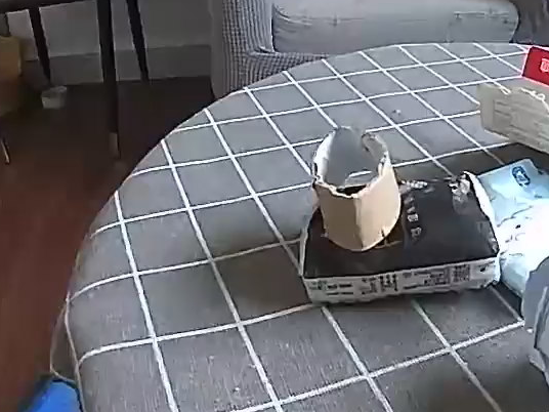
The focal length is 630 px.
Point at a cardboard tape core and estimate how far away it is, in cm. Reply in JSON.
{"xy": [355, 200], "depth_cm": 21.3}
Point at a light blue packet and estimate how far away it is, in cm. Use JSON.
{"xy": [524, 215], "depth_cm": 25.4}
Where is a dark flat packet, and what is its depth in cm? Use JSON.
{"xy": [402, 251], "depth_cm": 22.4}
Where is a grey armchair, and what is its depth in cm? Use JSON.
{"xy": [394, 14], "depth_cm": 110.8}
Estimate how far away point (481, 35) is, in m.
1.15
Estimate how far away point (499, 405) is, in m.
0.20
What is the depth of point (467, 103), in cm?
39.1
